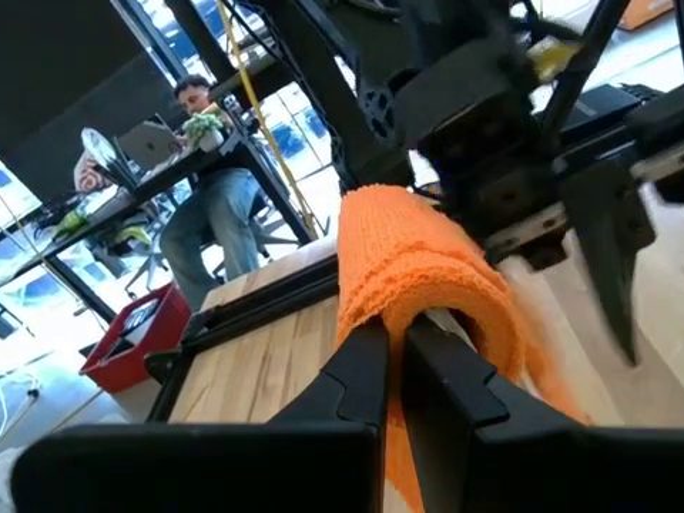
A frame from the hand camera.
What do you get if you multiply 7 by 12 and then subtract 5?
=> Seventy-nine
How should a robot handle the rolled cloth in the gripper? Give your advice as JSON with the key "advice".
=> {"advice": "Keep a gentle but firm grip on the fabric and move slowly so the roll does not come undone or snag on the other arm."}
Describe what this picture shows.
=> A black gripper holds a rolled-up piece of cloth above a wooden tabletop, with another robot arm beside it and someone sitting at a desk with a laptop in the background.
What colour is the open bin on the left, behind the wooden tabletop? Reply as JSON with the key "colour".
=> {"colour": "red"}
Which one is closer up, the point located at (423, 271) or the point located at (228, 214)?
=> The point located at (423, 271)
